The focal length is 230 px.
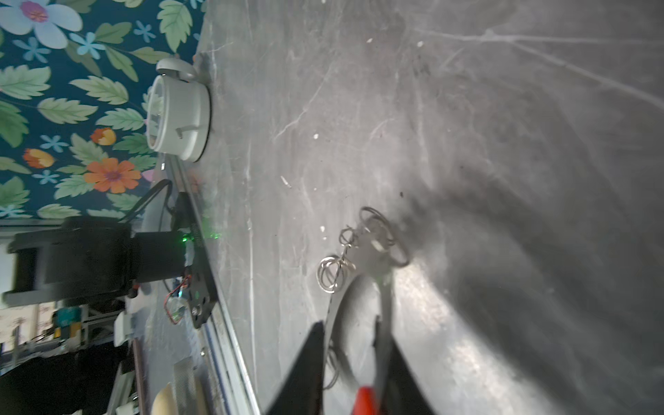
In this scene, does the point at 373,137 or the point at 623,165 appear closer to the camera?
the point at 623,165

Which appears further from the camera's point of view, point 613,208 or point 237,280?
point 237,280

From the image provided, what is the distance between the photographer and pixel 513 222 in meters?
0.10

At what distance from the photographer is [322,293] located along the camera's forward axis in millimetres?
176

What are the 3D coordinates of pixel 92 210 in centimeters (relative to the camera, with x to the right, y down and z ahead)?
(-58.4, 2.1, 53.2)

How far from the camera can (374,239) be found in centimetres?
14.8

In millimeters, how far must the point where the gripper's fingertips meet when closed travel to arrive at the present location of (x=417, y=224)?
66

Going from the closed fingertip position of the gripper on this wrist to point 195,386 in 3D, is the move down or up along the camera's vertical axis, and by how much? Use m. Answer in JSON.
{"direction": "down", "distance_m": 0.161}

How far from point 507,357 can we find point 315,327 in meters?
0.09

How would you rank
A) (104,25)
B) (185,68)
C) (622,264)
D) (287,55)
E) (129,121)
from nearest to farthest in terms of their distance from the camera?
1. (622,264)
2. (287,55)
3. (185,68)
4. (104,25)
5. (129,121)

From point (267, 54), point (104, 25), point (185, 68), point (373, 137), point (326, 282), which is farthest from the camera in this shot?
point (104, 25)

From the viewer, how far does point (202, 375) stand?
300 mm

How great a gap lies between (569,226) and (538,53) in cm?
6.9

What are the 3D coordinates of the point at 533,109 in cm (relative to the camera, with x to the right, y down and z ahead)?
(7.9, -3.6, 10.0)

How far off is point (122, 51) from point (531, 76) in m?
0.60

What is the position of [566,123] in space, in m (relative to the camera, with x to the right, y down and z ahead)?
(0.087, -0.029, 0.093)

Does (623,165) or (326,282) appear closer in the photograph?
(623,165)

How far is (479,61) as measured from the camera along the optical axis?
11.4 centimetres

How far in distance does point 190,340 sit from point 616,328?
1.430ft

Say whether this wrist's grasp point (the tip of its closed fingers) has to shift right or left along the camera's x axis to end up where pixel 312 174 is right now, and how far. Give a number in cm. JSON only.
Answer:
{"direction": "left", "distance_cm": 2.8}

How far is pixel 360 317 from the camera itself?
152 millimetres

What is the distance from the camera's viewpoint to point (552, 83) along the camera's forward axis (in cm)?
9.6

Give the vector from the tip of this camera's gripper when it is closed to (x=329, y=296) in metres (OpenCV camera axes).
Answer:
(-0.013, 0.016, 0.077)

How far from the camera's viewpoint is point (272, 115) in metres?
0.23

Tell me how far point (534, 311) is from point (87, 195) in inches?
30.23

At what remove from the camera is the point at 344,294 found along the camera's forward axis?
6.35 inches

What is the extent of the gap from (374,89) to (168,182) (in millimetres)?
384
